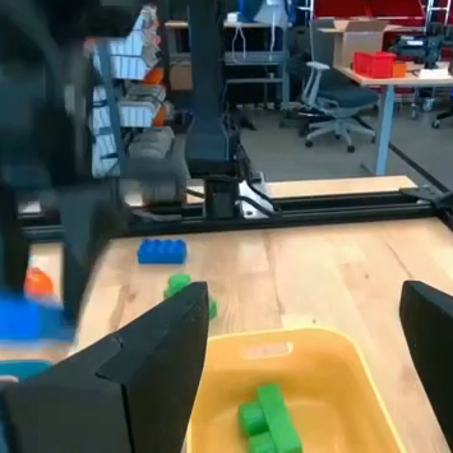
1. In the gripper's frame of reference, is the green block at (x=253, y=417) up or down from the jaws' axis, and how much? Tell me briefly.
21 cm down in the tool frame.
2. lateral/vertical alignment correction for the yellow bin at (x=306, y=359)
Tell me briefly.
Slide 3 cm right and 18 cm down.
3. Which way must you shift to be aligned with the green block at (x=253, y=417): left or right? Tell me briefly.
Left.
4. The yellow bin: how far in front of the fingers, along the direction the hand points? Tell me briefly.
Approx. 20 cm.
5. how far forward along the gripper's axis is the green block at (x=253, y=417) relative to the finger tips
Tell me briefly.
It's 17 cm.
